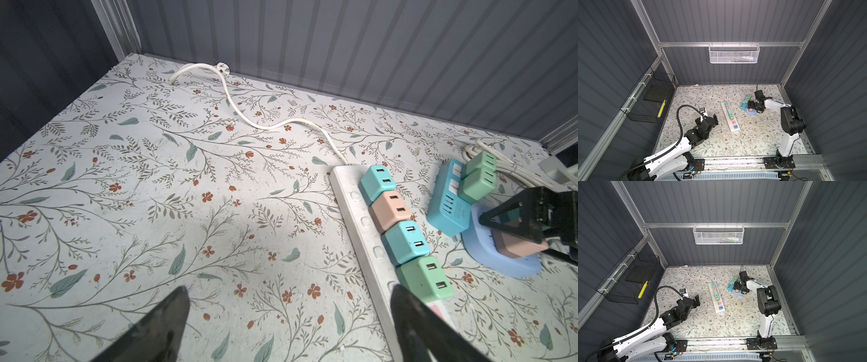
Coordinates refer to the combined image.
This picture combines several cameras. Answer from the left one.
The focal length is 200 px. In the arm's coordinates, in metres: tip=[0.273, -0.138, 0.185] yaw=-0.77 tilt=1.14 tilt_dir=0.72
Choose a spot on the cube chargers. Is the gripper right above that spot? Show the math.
Cube chargers: at (405, 241)
Going straight down, the gripper lands at: (261, 330)
Gap right in the picture ≈ 0.163 m
Gap up in the picture ≈ 0.079 m
Picture right, in the arm's axes = (cos(yaw), sin(yaw)) = (cos(-0.77), sin(-0.77)) = (0.718, -0.696)
Picture up, in the arm's axes = (-sin(yaw), cos(yaw)) = (0.696, 0.718)
Move = gap right × picture right + gap up × picture up = 0.163 × (0.718, -0.696) + 0.079 × (0.696, 0.718) = (0.172, -0.057) m
New position = tip + move = (0.273, -0.138) + (0.172, -0.057) = (0.445, -0.195) m
Distance to move = √(0.172² + (-0.057)²) = 0.181 m
Lined up (within 0.02 m)? 0.181 ≥ 0.02, so no
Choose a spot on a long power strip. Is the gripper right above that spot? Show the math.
Long power strip: at (360, 216)
Going straight down, the gripper lands at: (261, 330)
Gap right in the picture ≈ 0.134 m
Gap up in the picture ≈ 0.130 m
Picture right, in the arm's axes = (cos(yaw), sin(yaw)) = (cos(-0.77), sin(-0.77)) = (0.718, -0.696)
Picture up, in the arm's axes = (-sin(yaw), cos(yaw)) = (0.696, 0.718)
Move = gap right × picture right + gap up × picture up = 0.134 × (0.718, -0.696) + 0.130 × (0.696, 0.718) = (0.187, 0.000) m
New position = tip + move = (0.273, -0.138) + (0.187, 0.000) = (0.460, -0.138) m
Distance to move = √(0.187² + 0.000²) = 0.187 m
Lined up (within 0.02 m)? 0.187 ≥ 0.02, so no
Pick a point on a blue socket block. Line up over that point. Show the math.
Blue socket block: at (447, 210)
Going straight down, the gripper lands at: (261, 330)
Gap right in the picture ≈ 0.292 m
Gap up in the picture ≈ 0.151 m
Picture right, in the arm's axes = (cos(yaw), sin(yaw)) = (cos(-0.77), sin(-0.77)) = (0.718, -0.696)
Picture up, in the arm's axes = (-sin(yaw), cos(yaw)) = (0.696, 0.718)
Move = gap right × picture right + gap up × picture up = 0.292 × (0.718, -0.696) + 0.151 × (0.696, 0.718) = (0.315, -0.095) m
New position = tip + move = (0.273, -0.138) + (0.315, -0.095) = (0.588, -0.233) m
Distance to move = √(0.315² + (-0.095)²) = 0.329 m
Lined up to begin with (within 0.02 m)? 0.329 ≥ 0.02, so no
